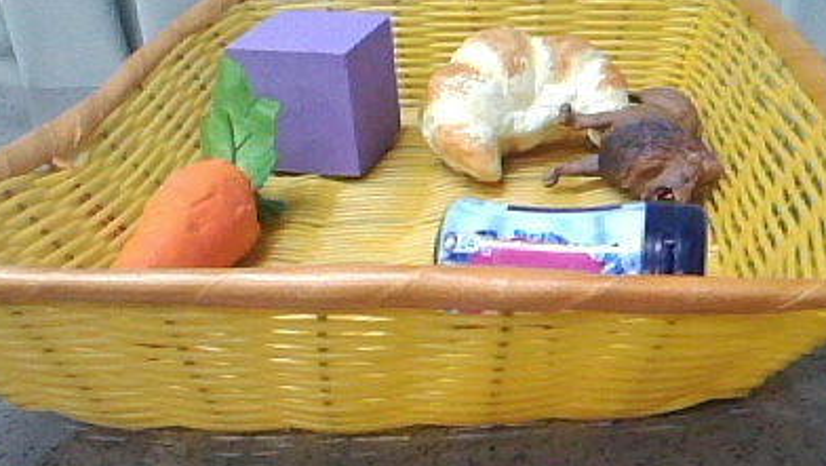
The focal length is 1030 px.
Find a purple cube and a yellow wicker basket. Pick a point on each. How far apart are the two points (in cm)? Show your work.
Purple cube: pixel (315, 89), depth ≈ 47.0 cm
Yellow wicker basket: pixel (374, 357), depth ≈ 26.3 cm
Gap in the image plane ≈ 12.7 cm
Depth gap = 47.0 - 26.3 = 20.7 cm
Straight-line distance = √(gap in the image plane² + depth gap²) = √(12.7² + 20.7²) = 24.3 cm
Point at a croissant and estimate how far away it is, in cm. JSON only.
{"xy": [523, 89], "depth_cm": 48.2}
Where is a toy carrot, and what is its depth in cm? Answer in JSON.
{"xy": [194, 214], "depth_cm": 37.6}
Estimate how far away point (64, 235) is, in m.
0.36
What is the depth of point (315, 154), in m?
0.49
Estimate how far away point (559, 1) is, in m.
0.57
